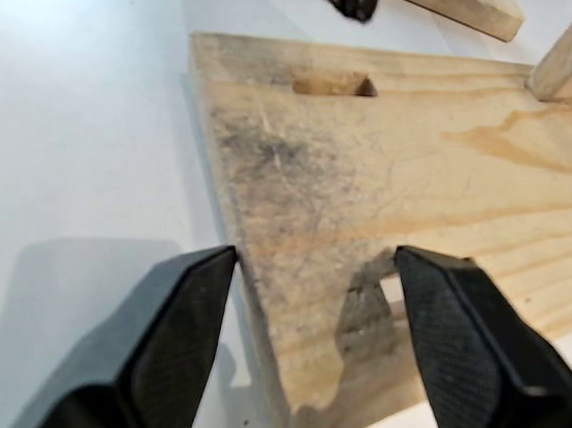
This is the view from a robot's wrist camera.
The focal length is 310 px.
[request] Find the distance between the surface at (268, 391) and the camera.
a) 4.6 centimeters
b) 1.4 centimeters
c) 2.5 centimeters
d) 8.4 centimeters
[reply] d
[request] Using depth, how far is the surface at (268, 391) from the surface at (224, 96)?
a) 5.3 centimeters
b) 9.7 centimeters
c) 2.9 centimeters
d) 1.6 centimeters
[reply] b
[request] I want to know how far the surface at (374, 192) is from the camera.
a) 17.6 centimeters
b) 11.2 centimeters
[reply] b
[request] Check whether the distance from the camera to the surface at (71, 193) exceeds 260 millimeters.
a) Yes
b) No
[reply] b
